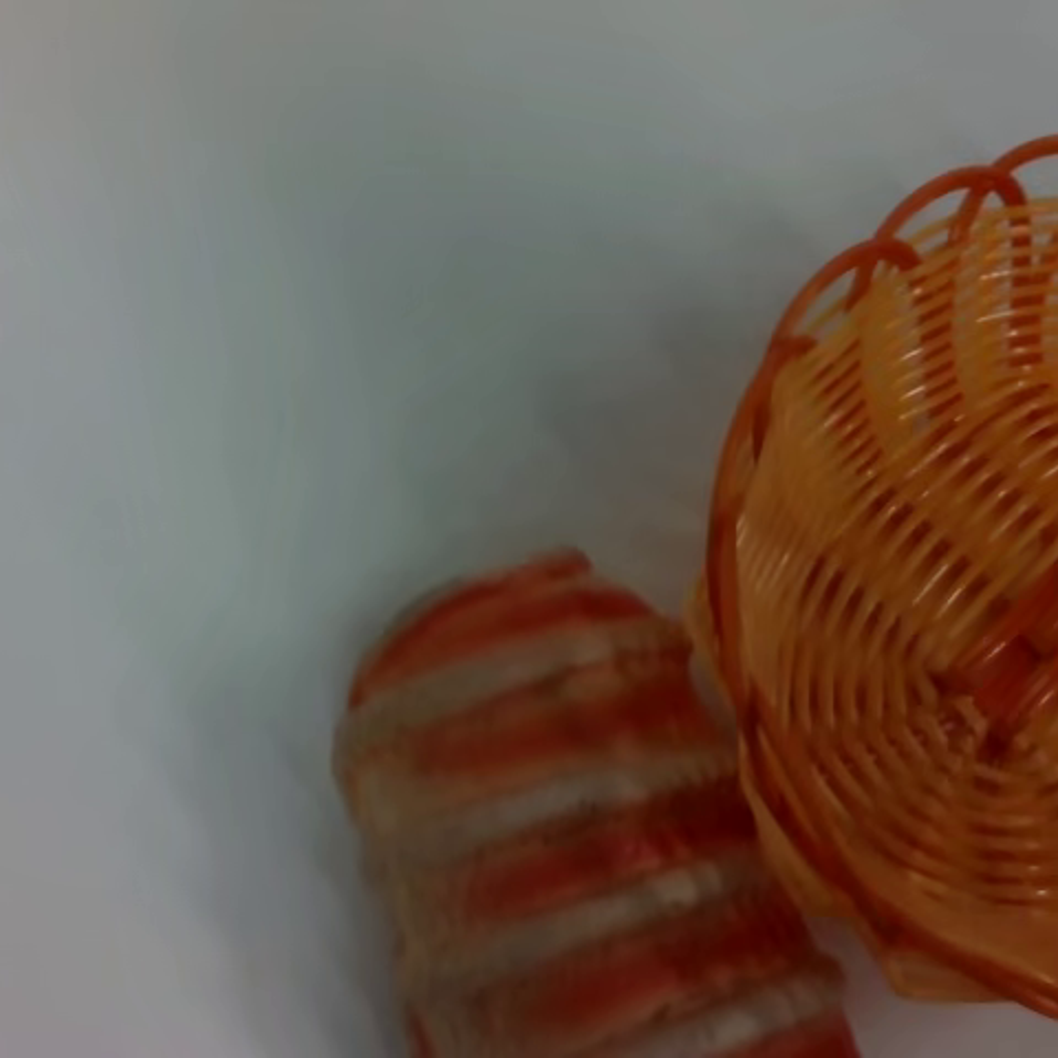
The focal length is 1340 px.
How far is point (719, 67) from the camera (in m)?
0.29
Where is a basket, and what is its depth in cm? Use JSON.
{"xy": [913, 620], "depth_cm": 21.8}
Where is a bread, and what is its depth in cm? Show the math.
Location: (560, 814)
Opposite edges: (377, 894), (740, 795)
Size in the image = √((740 - 377)² + (894 - 795)²) = 376 px
Physical size ≈ 5.4 cm
Distance from the camera = focal length × physical size / size in the image = 1340 × 5.4 / 376 = 19.2 cm
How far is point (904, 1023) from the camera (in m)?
0.22
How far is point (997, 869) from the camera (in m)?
0.20
